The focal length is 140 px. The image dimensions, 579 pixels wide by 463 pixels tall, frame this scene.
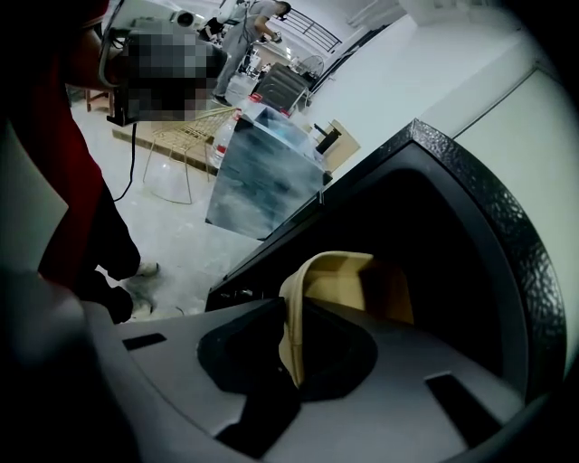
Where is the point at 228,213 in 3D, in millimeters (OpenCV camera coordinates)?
(-437, -116, 897)

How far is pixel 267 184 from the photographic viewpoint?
0.70 meters

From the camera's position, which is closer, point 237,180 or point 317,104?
point 237,180

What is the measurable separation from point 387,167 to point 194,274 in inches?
41.58

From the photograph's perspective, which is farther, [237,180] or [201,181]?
[201,181]

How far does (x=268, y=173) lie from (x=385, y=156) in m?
0.63

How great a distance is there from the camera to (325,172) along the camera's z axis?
644 mm

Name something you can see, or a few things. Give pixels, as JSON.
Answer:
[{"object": "container", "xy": [340, 282]}]

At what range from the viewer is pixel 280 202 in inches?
32.08

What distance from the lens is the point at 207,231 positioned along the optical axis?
95.4 cm

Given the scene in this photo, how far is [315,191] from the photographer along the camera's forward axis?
0.74 m

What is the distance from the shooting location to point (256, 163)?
59.4cm

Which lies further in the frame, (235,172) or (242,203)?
(242,203)

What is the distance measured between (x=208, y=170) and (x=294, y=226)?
4.440 ft

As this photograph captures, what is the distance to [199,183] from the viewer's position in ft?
3.47

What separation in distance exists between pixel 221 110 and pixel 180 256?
91.1 centimetres

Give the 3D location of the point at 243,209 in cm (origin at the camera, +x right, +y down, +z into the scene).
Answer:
(-31.2, -13.9, 86.5)

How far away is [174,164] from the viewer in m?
0.96
